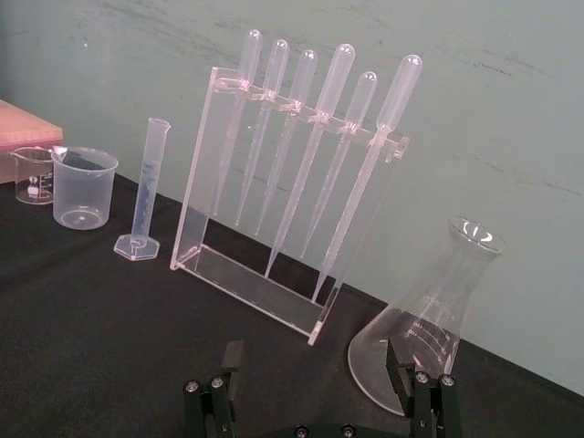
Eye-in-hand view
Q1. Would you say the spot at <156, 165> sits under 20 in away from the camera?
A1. Yes.

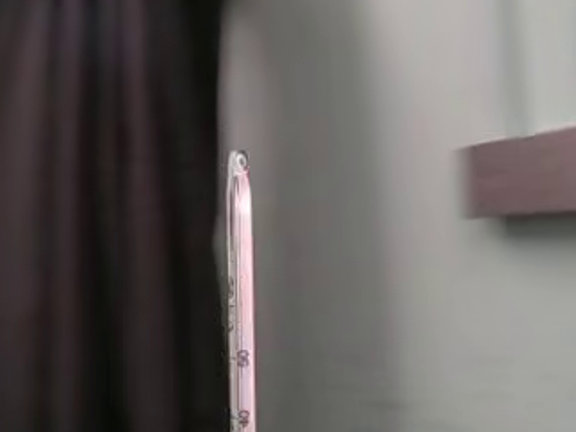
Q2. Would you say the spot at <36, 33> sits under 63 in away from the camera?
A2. Yes.

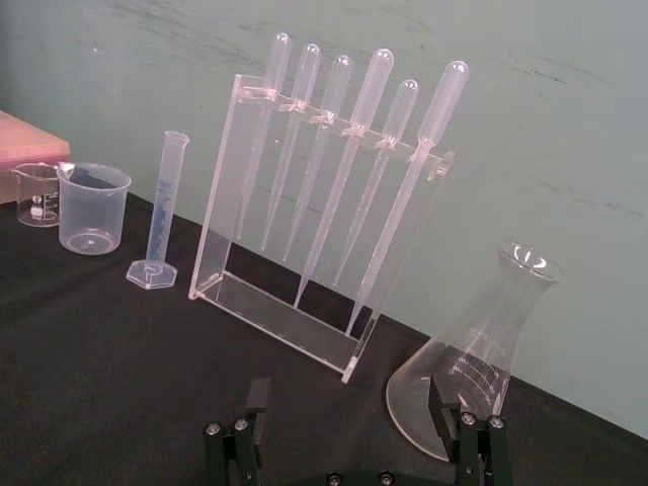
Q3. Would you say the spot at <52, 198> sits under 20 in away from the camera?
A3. Yes.

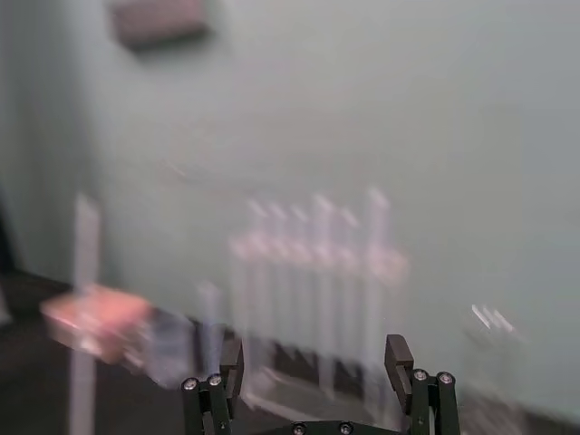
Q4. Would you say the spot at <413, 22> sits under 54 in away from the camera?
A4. Yes.

